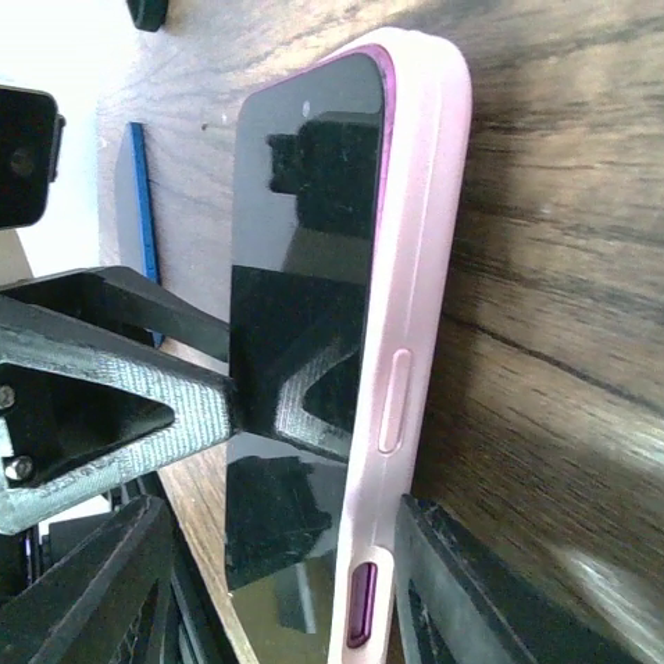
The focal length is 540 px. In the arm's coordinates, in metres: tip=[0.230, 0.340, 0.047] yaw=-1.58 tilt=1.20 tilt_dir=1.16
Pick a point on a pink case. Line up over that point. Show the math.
Pink case: pixel (422, 68)
Where the gripper would land: (335, 519)
Offset right in the image ≈ 0.022 m
Offset up in the image ≈ 0.072 m
Image right, in the arm's axes = (cos(yaw), sin(yaw)) = (cos(-1.58), sin(-1.58)) = (-0.009, -1.000)
Image up, in the arm's axes = (-sin(yaw), cos(yaw)) = (1.000, -0.009)
Move = offset right × image right + offset up × image up = 0.022 × (-0.009, -1.000) + 0.072 × (1.000, -0.009) = (0.072, -0.023) m
Target = tip + move = (0.230, 0.340) + (0.072, -0.023) = (0.302, 0.317) m
Length of the move = √(0.072² + (-0.023)²) = 0.076 m
Already lined up (within 0.02 m)? 0.076 ≥ 0.02, so no
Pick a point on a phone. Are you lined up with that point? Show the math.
Phone: pixel (352, 146)
Where the gripper would land: (335, 519)
Offset right in the image ≈ 0.008 m
Offset up in the image ≈ 0.064 m
Image right, in the arm's axes = (cos(yaw), sin(yaw)) = (cos(-1.58), sin(-1.58)) = (-0.009, -1.000)
Image up, in the arm's axes = (-sin(yaw), cos(yaw)) = (1.000, -0.009)
Move = offset right × image right + offset up × image up = 0.008 × (-0.009, -1.000) + 0.064 × (1.000, -0.009) = (0.064, -0.009) m
Target = tip + move = (0.230, 0.340) + (0.064, -0.009) = (0.294, 0.331) m
Length of the move = √(0.064² + (-0.009)²) = 0.065 m
Lined up (within 0.02 m)? 0.065 ≥ 0.02, so no
